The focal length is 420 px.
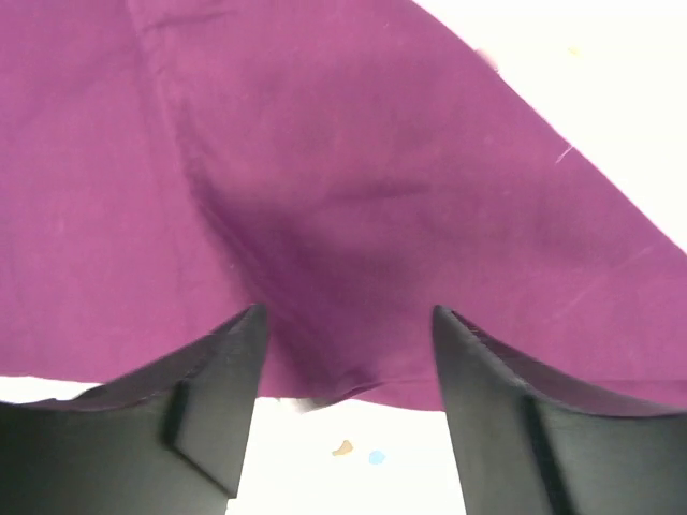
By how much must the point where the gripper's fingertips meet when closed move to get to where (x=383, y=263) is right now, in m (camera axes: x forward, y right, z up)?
(0.070, 0.018, 0.018)

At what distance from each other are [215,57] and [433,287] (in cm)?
15.4

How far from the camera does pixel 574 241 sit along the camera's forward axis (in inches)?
8.00

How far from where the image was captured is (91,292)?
0.253 m

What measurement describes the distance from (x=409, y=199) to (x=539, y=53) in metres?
0.083

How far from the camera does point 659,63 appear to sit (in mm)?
174

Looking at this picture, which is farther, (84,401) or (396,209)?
(396,209)

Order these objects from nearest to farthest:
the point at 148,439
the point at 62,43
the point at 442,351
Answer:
1. the point at 148,439
2. the point at 442,351
3. the point at 62,43

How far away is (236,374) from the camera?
0.111 m

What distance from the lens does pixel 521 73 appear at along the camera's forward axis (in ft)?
0.600

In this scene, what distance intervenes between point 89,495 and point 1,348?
306mm

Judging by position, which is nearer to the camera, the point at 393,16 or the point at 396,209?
the point at 393,16

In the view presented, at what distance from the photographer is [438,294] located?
0.220 m

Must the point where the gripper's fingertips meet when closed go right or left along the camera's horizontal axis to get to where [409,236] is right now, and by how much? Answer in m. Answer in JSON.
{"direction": "right", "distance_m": 0.030}

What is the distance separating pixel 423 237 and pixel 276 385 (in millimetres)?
126

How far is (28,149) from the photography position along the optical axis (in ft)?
0.755

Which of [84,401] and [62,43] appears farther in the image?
[62,43]

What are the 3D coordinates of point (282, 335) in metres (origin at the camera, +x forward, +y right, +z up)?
(0.243, -0.040, -0.041)

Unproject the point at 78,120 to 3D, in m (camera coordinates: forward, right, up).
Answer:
(0.221, -0.144, 0.076)

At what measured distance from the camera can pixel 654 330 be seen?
8.31 inches

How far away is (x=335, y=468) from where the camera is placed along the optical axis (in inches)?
10.82

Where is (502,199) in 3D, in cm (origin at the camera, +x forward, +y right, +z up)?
(20.1, 7.2, 3.1)

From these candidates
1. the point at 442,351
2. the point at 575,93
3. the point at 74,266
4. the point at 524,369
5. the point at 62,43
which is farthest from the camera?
the point at 74,266

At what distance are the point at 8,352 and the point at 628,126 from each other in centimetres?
38.8

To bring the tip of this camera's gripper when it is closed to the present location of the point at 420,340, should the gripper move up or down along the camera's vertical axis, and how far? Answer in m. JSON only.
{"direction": "down", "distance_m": 0.024}

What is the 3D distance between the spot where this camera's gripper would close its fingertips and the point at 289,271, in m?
0.089

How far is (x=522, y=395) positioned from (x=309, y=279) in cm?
16.8
